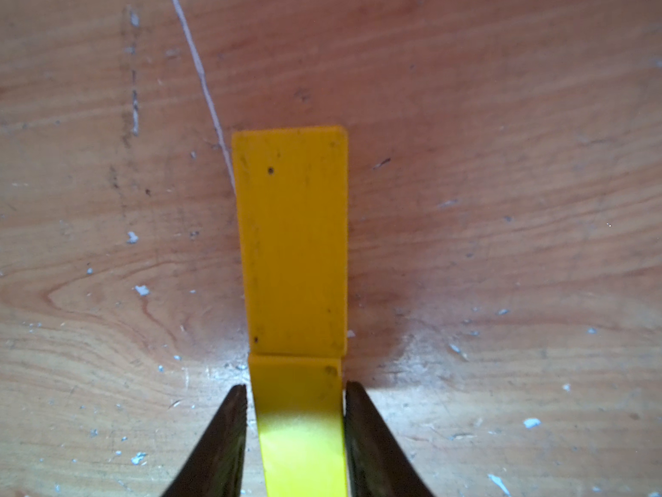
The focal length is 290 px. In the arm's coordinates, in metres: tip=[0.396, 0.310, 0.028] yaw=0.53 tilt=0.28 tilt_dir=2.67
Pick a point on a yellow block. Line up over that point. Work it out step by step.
Yellow block: pixel (290, 390)
Going straight down, the gripper lands at: (300, 400)
Gap right in the image ≈ -0.001 m
Gap up in the image ≈ 0.011 m
Image right, in the arm's axes = (cos(yaw), sin(yaw)) = (cos(0.53), sin(0.53)) = (0.863, 0.506)
Image up, in the arm's axes = (-sin(yaw), cos(yaw)) = (-0.506, 0.863)
Move = gap right × image right + gap up × image up = -0.001 × (0.863, 0.506) + 0.011 × (-0.506, 0.863) = (-0.006, 0.009) m
New position = tip + move = (0.396, 0.310) + (-0.006, 0.009) = (0.390, 0.319) m
Length of the move = √((-0.006)² + 0.009²) = 0.011 m
Lined up before the move (within 0.02 m)? 0.011 < 0.02, so yes
